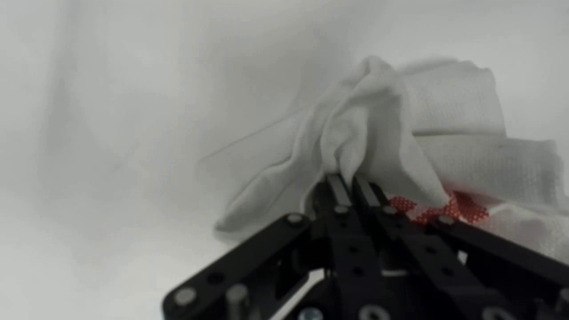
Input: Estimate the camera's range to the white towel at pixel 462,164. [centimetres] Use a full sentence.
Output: From the viewpoint of this photo, the white towel at pixel 462,164 is 15.2 centimetres away.
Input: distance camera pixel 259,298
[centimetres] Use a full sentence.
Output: Pixel 259,298 is at a depth of 9.6 centimetres.
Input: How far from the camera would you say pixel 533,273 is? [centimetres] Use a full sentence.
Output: Pixel 533,273 sits 9.7 centimetres from the camera.
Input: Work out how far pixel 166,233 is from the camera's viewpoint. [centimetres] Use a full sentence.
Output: Looking through the camera, pixel 166,233 is about 19.4 centimetres away.
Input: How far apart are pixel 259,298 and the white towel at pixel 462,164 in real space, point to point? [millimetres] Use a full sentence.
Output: In the real scene, pixel 259,298 and the white towel at pixel 462,164 are separated by 113 millimetres, point to point.
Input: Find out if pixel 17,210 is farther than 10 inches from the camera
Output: no
